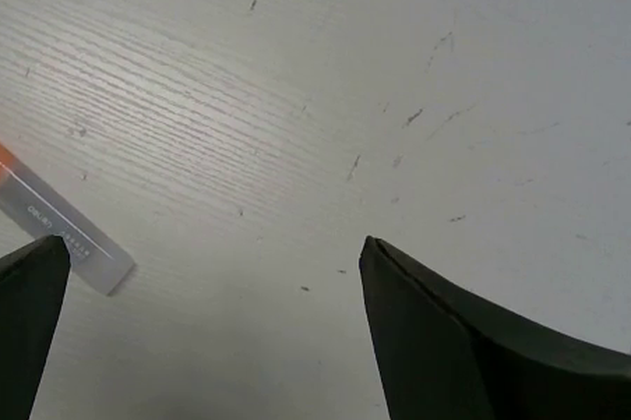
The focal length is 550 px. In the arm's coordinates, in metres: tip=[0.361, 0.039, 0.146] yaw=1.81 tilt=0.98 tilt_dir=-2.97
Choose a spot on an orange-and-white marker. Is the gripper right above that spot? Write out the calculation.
Orange-and-white marker: at (20, 196)
Spot straight below the gripper: (194, 244)
Offset right in the image ≈ -0.087 m
Offset up in the image ≈ 0.022 m
Image right, in the arm's axes = (cos(yaw), sin(yaw)) = (cos(1.81), sin(1.81)) = (-0.237, 0.972)
Image up, in the arm's axes = (-sin(yaw), cos(yaw)) = (-0.972, -0.237)
Move = offset right × image right + offset up × image up = -0.087 × (-0.237, 0.972) + 0.022 × (-0.972, -0.237) = (-0.001, -0.090) m
New position = tip + move = (0.361, 0.039) + (-0.001, -0.090) = (0.360, -0.051) m
Length of the move = √((-0.001)² + (-0.090)²) = 0.090 m
Lined up (within 0.02 m)? 0.090 ≥ 0.02, so no
